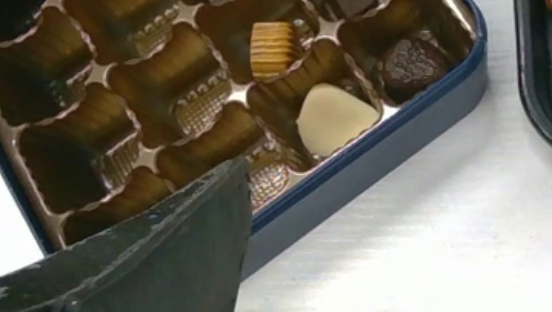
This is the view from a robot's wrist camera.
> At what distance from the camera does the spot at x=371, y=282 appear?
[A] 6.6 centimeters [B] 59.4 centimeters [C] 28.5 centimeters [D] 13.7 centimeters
C
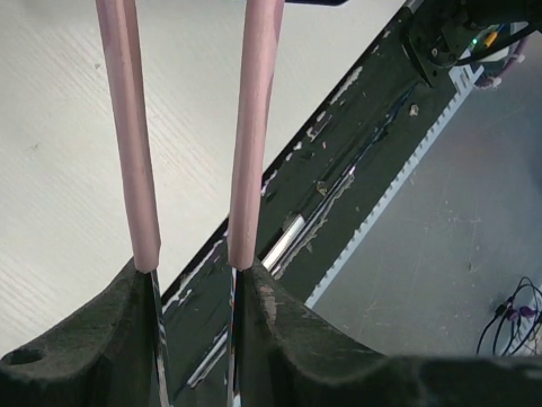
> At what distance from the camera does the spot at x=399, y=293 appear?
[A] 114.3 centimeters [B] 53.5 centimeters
B
